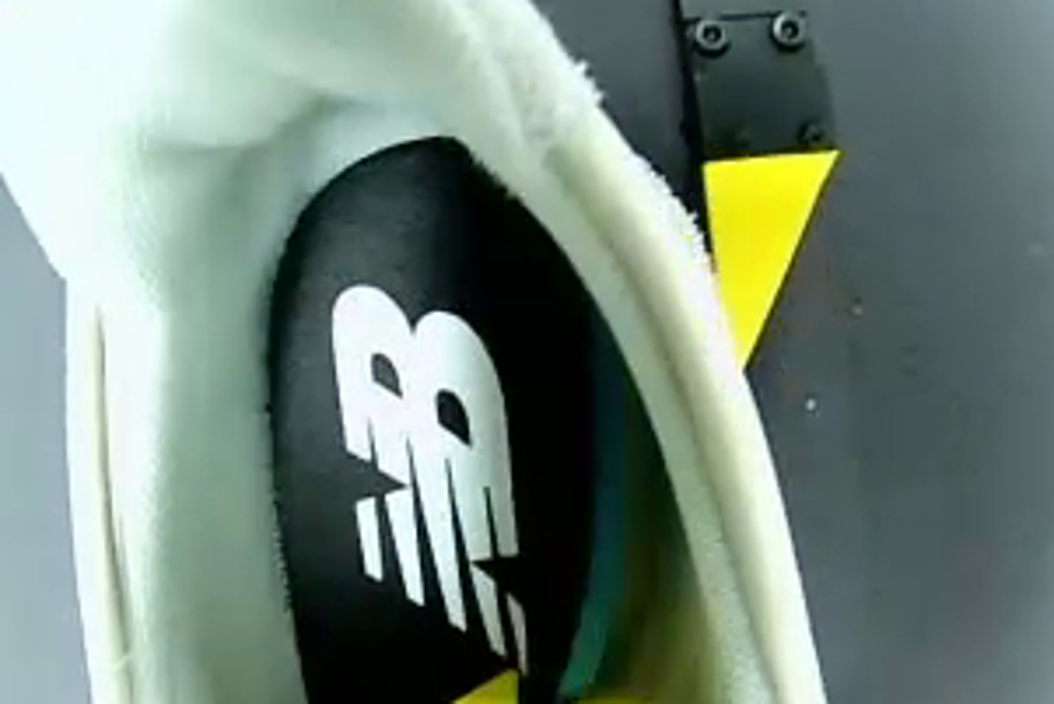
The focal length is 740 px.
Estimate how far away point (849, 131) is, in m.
0.144
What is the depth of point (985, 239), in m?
0.140
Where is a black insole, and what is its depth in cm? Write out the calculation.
Pixel: (432, 320)
Opposite edges: (275, 449), (590, 441)
Size in the image = sqrt((590 - 275)**2 + (449 - 441)**2) = 315 px
True size ~ 4.7 cm
Depth = focal length * true size / size in the image = 740 * 4.7 / 315 = 11.0 cm
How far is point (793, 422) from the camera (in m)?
0.143
